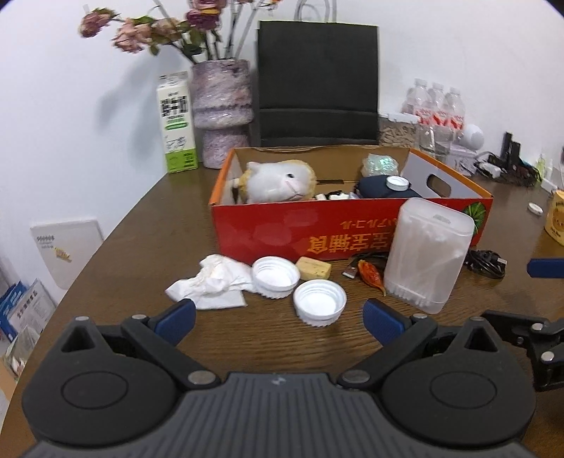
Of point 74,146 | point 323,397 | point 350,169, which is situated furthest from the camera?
point 74,146

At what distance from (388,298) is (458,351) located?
16.4 centimetres

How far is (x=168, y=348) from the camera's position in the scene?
72 millimetres

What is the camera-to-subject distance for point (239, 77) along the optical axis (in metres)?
0.463

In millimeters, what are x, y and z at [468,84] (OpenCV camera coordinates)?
(558, -449, 531)

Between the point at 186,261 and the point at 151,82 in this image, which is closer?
the point at 186,261

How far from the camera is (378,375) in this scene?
2.35 inches

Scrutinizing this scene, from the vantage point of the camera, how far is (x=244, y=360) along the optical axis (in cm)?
17.3

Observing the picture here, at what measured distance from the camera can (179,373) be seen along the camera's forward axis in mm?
60

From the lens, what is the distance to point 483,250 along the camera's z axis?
0.245 metres

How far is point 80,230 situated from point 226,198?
31.73 inches

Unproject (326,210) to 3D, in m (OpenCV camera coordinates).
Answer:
(0.042, -0.023, 0.232)

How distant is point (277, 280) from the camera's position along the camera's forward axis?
0.224 m

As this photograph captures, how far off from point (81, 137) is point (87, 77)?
0.612ft

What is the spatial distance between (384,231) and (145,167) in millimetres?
661

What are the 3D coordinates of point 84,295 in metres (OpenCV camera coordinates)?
(-0.215, 0.065, 0.226)

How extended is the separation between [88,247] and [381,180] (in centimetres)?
95.2

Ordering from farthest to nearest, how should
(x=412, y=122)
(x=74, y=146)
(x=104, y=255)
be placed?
(x=74, y=146) → (x=412, y=122) → (x=104, y=255)

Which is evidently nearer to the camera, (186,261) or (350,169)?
(186,261)

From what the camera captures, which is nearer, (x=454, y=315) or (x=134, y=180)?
(x=454, y=315)

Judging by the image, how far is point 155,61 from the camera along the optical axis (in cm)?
50.8

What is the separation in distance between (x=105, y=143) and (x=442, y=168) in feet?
2.693

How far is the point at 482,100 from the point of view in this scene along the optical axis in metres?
0.551
